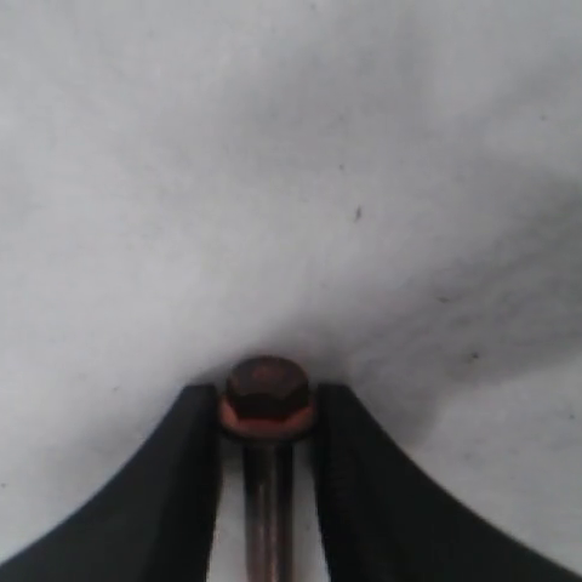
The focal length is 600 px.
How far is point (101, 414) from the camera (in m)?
0.127
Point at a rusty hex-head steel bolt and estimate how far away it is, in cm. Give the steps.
Location: (266, 405)
Opposite edges: (222, 398), (312, 398)
Apparent size = 312 − 222 = 90 px
Actual size ≈ 1.7 cm
Distance = focal length × actual size ÷ apparent size = 600 × 1.7 ÷ 90 = 11.3 cm
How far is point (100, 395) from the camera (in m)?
0.126
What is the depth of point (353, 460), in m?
0.087
